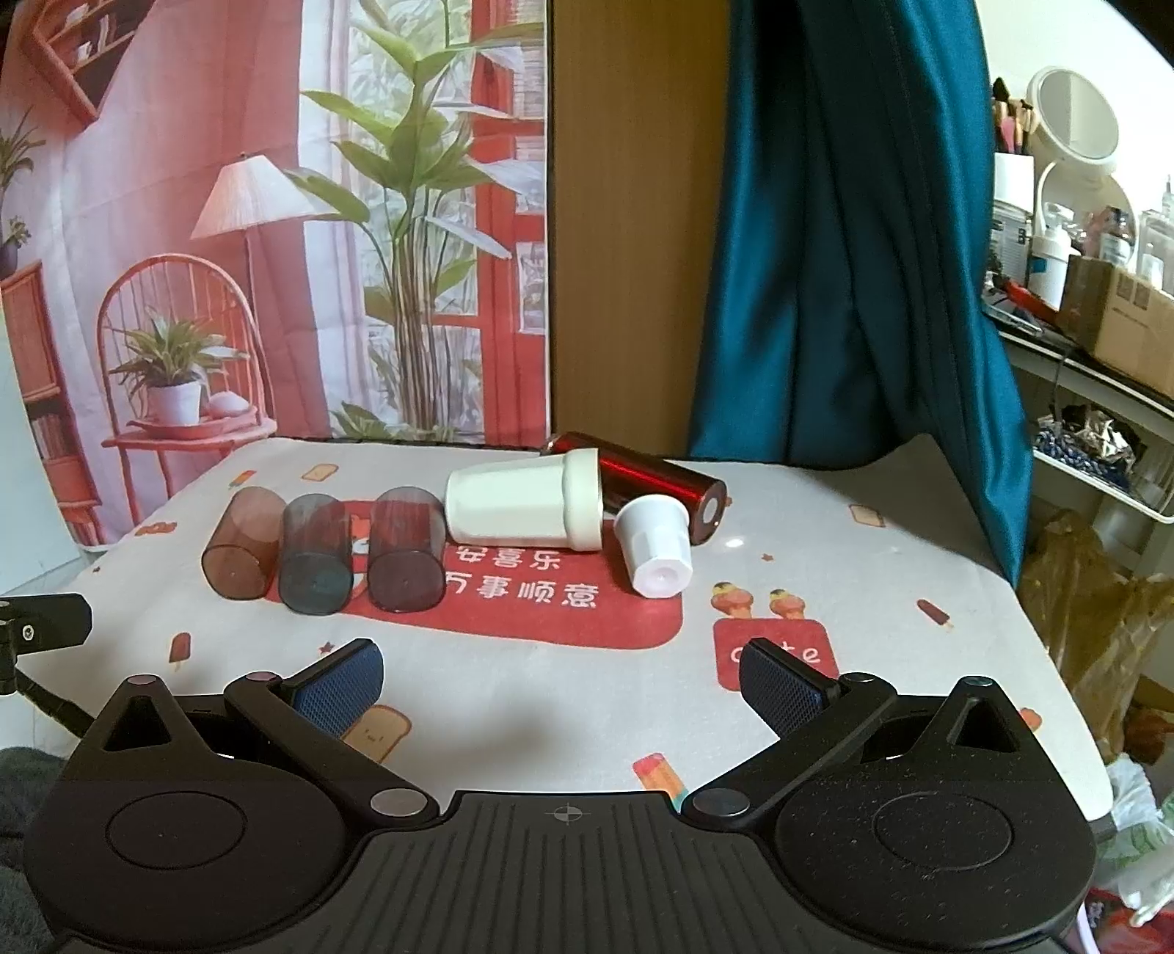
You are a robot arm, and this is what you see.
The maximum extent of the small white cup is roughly 8.5 centimetres.
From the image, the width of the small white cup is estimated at 5.5 centimetres.
